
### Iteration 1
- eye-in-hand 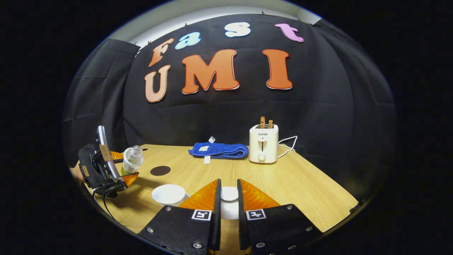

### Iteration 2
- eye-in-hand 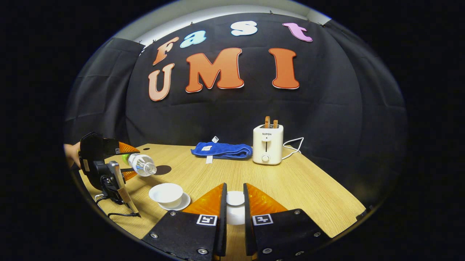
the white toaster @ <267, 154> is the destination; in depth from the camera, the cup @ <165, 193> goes farther
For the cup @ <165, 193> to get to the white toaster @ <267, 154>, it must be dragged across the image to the right.
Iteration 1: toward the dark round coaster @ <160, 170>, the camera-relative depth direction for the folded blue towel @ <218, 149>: closer
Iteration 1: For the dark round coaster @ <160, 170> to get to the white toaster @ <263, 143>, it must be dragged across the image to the right.
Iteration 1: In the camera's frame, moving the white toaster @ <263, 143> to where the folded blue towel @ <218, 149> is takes 18.5 centimeters to the left, 5.8 centimeters down and 16.4 centimeters forward.
